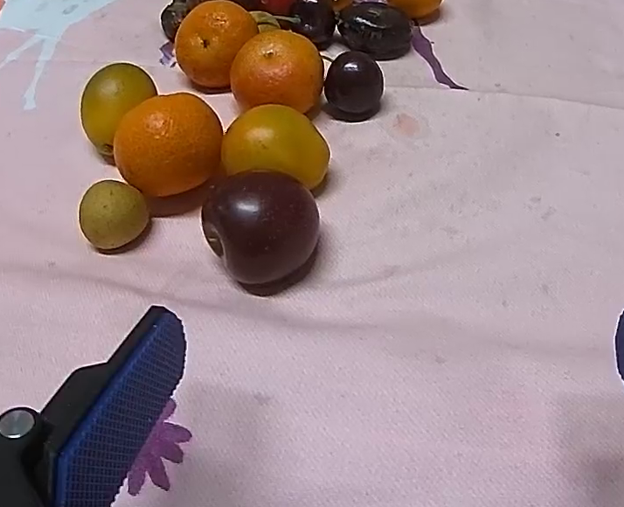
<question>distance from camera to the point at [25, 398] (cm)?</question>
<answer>15.0</answer>
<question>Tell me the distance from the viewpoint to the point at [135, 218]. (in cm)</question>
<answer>19.3</answer>
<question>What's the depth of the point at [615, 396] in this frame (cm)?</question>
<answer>14.1</answer>
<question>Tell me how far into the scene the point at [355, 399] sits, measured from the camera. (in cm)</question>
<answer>15.0</answer>
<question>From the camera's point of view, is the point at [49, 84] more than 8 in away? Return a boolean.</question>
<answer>true</answer>
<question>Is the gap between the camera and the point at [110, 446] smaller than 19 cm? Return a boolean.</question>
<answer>true</answer>
